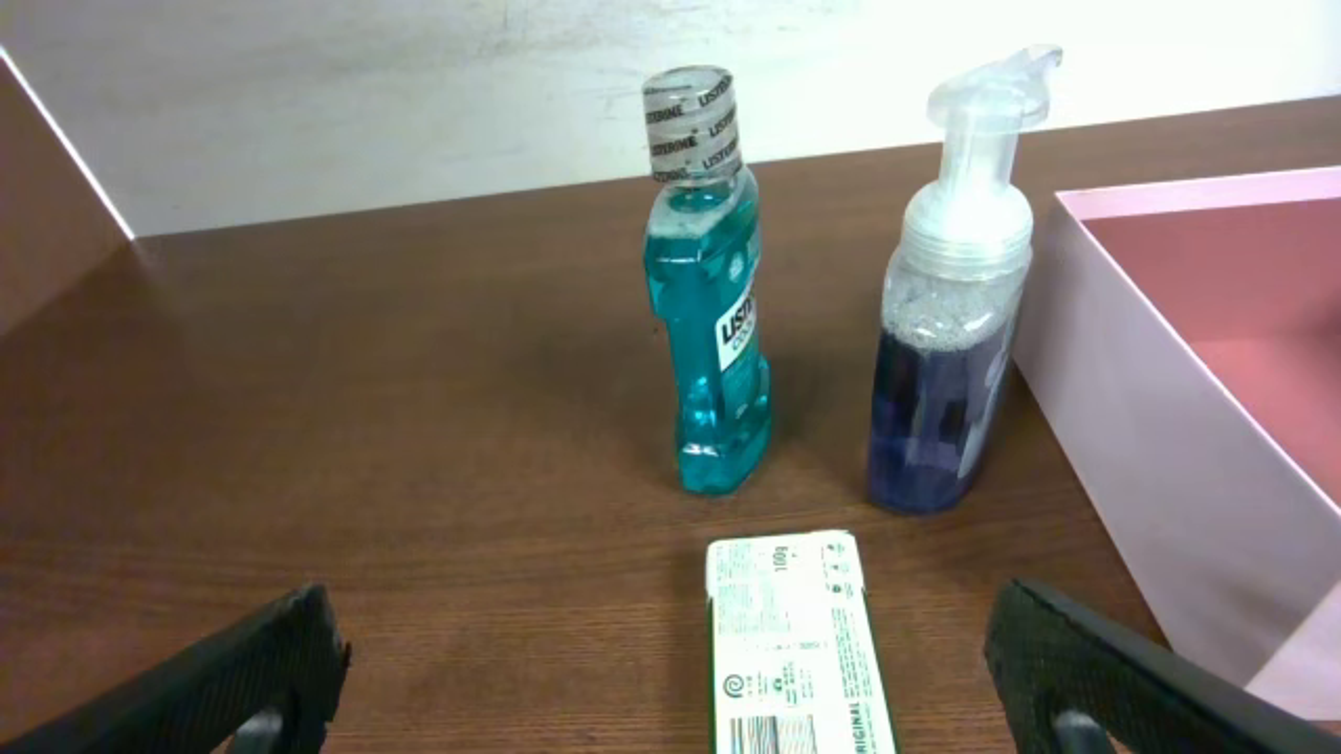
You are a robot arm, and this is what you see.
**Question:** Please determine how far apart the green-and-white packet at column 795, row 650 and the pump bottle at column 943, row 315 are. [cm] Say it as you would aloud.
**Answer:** thirteen centimetres

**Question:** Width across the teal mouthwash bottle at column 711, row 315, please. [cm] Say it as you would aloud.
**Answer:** four centimetres

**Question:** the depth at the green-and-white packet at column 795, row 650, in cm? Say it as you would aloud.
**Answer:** twenty-three centimetres

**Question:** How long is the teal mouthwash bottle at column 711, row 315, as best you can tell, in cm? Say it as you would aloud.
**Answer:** eighteen centimetres

